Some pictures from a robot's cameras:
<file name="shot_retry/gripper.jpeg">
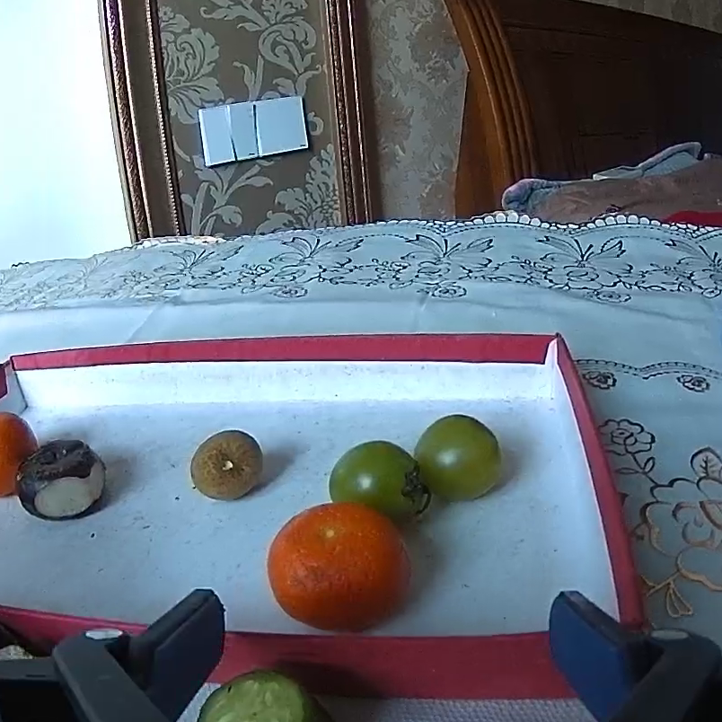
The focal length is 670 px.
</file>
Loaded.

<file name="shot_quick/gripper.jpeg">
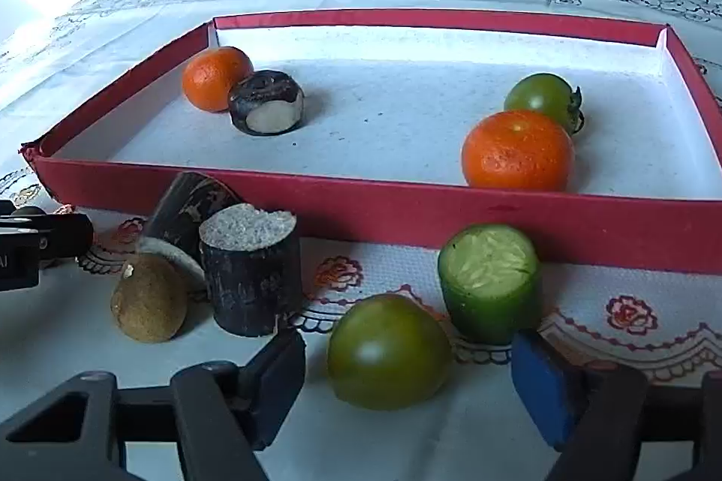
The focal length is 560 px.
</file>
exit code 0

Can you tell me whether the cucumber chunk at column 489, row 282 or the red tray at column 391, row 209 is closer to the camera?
The cucumber chunk
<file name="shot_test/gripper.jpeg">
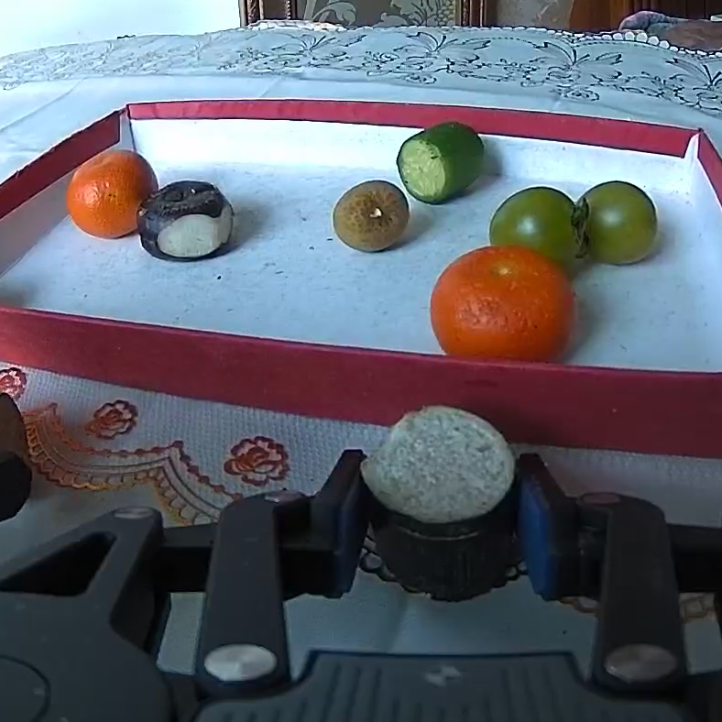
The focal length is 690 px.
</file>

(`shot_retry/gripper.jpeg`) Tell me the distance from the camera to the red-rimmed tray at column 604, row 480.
Approx. 220 millimeters
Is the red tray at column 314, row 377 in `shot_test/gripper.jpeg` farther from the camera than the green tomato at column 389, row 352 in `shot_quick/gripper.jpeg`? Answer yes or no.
Yes
